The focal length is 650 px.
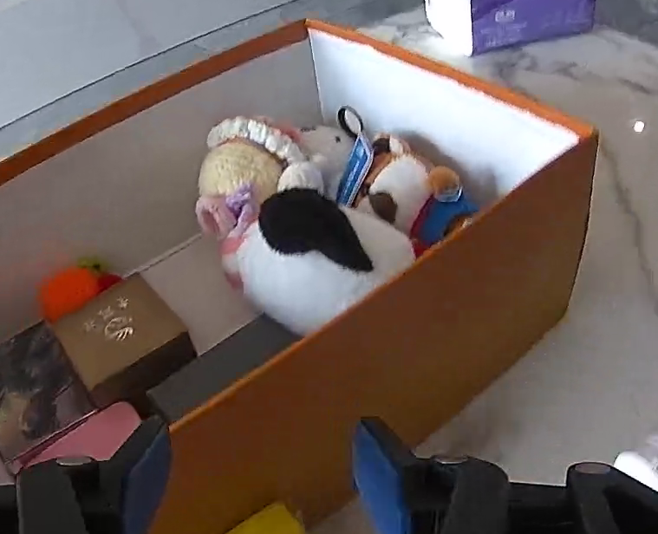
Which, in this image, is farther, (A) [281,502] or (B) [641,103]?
(B) [641,103]

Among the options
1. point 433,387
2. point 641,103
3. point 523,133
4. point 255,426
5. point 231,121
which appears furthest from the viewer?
point 641,103

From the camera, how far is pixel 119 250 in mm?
391

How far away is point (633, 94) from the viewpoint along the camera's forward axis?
0.512 metres

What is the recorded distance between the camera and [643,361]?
0.315 m

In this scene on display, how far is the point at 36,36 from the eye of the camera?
4.799ft

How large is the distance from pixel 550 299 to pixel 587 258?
0.078 m

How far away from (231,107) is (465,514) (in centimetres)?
34.6

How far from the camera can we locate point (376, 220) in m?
0.310

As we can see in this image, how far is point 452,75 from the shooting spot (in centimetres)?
32.8

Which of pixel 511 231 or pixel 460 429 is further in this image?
pixel 460 429

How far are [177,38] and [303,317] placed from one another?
1617 millimetres

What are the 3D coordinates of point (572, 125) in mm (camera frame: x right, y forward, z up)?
(112, 276, 64)

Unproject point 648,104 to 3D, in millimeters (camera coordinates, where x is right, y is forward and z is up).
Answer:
(278, 500, 139)

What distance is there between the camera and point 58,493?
0.285ft

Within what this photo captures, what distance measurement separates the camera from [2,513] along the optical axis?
86mm
